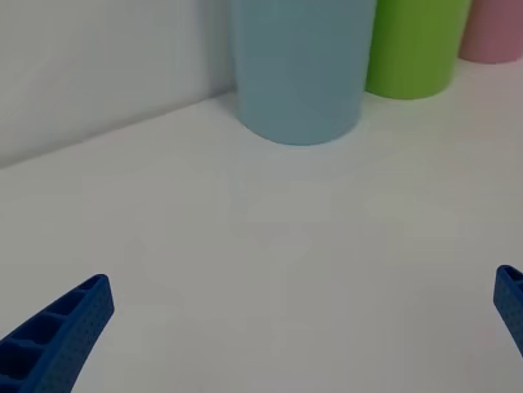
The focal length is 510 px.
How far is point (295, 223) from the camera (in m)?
0.478
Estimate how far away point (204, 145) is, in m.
0.567
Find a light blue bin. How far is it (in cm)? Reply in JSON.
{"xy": [304, 22], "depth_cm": 47.8}
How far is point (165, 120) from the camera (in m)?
0.599
